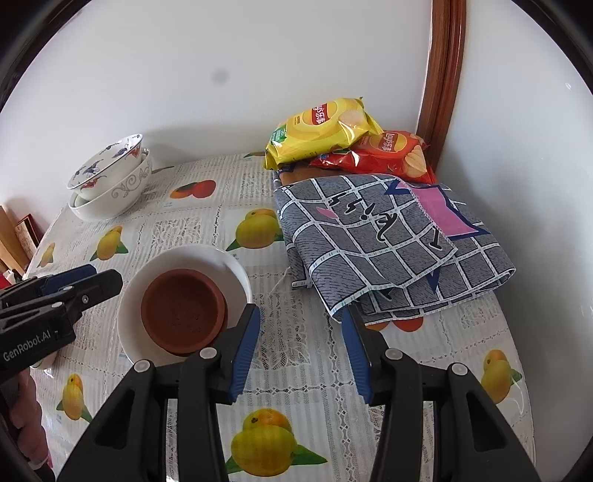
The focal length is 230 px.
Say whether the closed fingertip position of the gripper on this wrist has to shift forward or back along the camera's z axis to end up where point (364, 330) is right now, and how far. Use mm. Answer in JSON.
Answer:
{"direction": "back", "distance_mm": 36}

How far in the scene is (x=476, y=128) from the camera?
302 mm

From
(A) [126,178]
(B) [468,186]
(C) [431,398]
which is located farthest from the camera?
(B) [468,186]

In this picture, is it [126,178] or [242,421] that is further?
[126,178]

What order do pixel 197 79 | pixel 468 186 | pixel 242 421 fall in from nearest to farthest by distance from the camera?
1. pixel 242 421
2. pixel 197 79
3. pixel 468 186

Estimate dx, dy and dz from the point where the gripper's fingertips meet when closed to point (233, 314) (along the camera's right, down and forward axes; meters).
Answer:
(-0.057, 0.014, 0.048)

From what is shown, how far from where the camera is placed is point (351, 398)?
0.163 metres

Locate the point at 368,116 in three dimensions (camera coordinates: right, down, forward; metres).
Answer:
(0.098, -0.200, 0.282)

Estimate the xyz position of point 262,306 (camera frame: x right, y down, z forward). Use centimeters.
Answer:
(-3.8, 5.3, 21.9)

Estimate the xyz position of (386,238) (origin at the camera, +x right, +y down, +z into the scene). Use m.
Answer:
(0.094, -0.016, 0.240)

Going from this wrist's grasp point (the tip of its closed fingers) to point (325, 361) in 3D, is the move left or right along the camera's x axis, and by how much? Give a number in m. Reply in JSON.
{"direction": "right", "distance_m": 0.020}

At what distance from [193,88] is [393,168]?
1.303ft

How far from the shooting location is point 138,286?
167 millimetres

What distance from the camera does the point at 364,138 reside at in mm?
336

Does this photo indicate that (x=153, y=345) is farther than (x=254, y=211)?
No

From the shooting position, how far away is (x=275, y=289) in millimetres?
233

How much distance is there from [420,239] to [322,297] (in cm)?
14.9

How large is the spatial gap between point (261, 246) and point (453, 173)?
44.9 cm

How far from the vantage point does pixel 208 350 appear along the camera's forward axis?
0.076 m

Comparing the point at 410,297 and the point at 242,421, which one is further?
the point at 410,297

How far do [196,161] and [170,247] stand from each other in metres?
0.246

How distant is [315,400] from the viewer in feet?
0.537

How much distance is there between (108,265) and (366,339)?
0.349m

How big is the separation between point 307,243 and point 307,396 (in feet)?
0.440

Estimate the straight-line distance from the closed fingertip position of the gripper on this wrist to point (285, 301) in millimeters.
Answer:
95

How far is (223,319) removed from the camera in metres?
0.169

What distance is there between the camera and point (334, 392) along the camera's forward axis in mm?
168
